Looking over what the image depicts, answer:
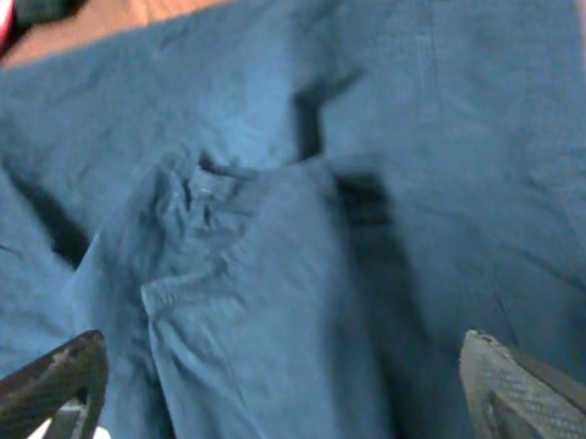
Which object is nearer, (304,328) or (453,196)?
(304,328)

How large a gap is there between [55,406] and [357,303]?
0.132 metres

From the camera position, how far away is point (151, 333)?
20.2 centimetres

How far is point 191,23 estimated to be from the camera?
0.329 meters

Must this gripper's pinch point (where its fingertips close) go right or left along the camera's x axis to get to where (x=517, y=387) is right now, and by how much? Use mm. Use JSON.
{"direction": "right", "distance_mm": 44}

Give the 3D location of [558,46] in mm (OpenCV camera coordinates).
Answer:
(182, -119, 275)

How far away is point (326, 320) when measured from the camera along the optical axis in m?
0.177

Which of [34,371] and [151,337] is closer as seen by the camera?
[34,371]

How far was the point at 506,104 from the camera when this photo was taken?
10.55 inches

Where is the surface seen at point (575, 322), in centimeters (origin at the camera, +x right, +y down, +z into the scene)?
(15.4, 5.6, 21.9)

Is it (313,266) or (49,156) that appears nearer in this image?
(313,266)

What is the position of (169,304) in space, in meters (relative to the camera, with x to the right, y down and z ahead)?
(-0.065, 0.045, 0.206)

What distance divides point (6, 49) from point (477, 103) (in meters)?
0.423

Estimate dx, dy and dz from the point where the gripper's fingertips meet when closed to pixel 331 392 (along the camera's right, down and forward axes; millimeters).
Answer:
(19, 38, 72)

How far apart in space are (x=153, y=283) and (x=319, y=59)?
0.602ft

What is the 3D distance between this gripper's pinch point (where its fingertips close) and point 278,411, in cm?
9.4

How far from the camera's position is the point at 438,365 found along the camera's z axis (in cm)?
22.1

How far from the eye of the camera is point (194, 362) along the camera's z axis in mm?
194

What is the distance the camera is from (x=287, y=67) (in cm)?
25.8

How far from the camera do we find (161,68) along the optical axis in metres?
0.329

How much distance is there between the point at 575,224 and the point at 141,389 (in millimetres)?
260

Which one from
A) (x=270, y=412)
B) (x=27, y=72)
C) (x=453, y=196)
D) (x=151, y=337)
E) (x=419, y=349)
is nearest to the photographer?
(x=270, y=412)

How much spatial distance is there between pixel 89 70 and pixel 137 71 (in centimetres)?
4.8

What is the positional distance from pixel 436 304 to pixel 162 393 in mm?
158

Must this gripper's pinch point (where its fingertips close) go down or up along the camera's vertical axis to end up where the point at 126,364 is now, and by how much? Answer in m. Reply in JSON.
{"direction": "down", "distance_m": 0.040}

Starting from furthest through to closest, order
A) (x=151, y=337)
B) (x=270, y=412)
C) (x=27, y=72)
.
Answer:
1. (x=27, y=72)
2. (x=151, y=337)
3. (x=270, y=412)

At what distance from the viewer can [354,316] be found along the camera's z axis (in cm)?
18.0
